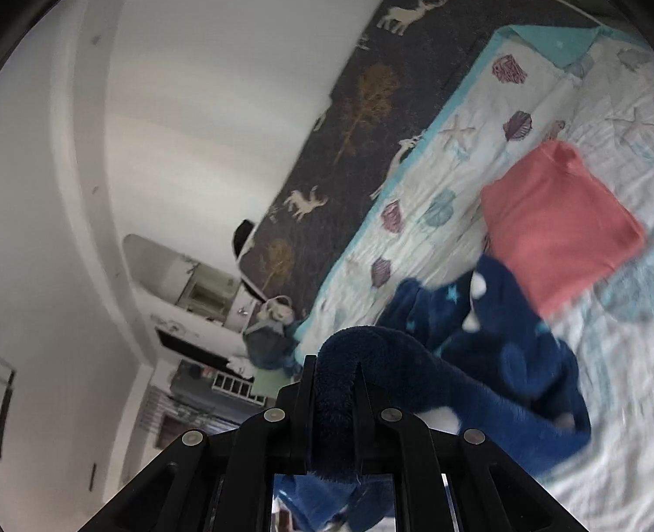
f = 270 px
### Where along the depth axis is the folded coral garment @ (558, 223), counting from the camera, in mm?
It's about 214mm away.

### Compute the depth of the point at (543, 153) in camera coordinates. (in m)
0.253m.

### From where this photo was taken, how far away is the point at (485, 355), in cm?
The point at (485, 355) sits about 23.1cm away.

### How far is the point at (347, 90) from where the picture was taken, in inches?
Close to 35.4in.

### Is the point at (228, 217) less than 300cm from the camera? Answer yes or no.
yes

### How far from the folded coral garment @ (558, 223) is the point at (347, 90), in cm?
Just about 95.4cm.

